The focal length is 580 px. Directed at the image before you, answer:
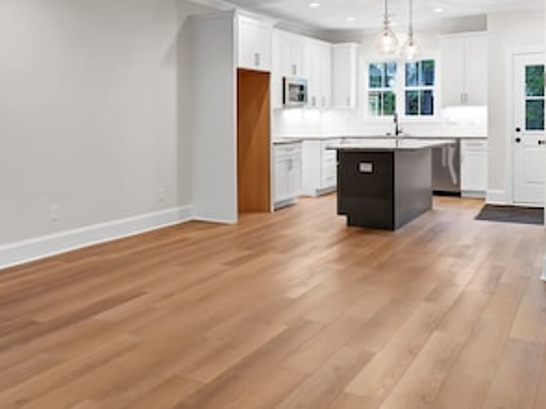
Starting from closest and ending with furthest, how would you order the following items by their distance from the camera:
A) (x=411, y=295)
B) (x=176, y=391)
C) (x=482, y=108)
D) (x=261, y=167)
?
(x=176, y=391), (x=411, y=295), (x=261, y=167), (x=482, y=108)

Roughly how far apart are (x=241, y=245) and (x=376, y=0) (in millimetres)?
3865

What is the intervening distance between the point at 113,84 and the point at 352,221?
10.4ft

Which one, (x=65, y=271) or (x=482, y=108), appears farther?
(x=482, y=108)

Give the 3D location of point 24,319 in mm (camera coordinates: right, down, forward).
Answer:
(-1597, 734, 3631)

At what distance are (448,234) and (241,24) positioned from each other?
339 cm

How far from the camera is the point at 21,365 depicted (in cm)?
297

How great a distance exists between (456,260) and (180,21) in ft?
13.2

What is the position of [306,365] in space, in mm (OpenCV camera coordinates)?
(147, 804, 3137)

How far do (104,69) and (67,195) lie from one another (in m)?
1.37

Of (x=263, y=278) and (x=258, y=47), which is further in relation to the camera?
(x=258, y=47)

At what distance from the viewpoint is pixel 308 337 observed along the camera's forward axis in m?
3.51

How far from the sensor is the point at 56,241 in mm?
5317

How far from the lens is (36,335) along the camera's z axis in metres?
3.37

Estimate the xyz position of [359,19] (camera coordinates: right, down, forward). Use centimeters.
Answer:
(134, -292, 905)

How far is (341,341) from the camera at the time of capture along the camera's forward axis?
137 inches

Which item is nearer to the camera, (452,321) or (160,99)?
(452,321)

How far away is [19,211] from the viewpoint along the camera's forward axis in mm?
4917

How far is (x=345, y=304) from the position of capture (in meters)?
4.14

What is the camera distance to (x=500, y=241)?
250 inches

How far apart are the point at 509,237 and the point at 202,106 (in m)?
3.67

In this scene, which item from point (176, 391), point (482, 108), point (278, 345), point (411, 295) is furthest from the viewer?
point (482, 108)

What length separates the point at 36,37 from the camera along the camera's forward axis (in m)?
4.88
